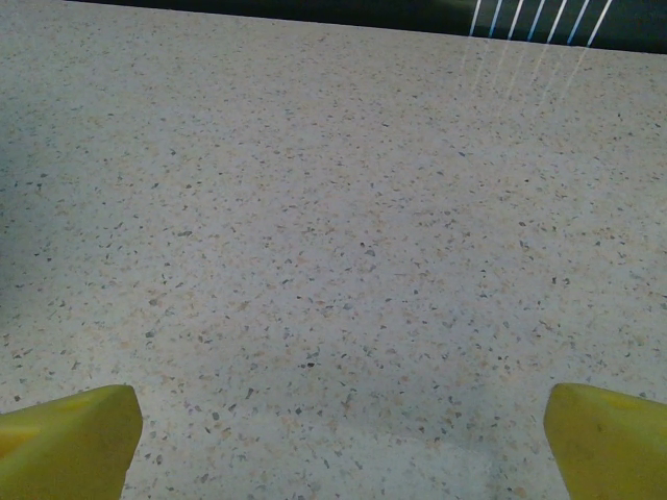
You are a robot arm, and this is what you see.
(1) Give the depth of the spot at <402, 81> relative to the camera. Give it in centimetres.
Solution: 32.9 cm
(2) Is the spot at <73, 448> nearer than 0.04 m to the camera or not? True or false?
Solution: false
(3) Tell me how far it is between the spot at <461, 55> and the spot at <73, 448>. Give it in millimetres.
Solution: 390 mm
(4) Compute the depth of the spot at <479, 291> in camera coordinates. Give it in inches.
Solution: 8.0 in
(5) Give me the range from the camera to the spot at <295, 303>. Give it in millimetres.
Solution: 196 mm
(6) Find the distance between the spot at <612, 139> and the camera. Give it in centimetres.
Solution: 28.6 cm
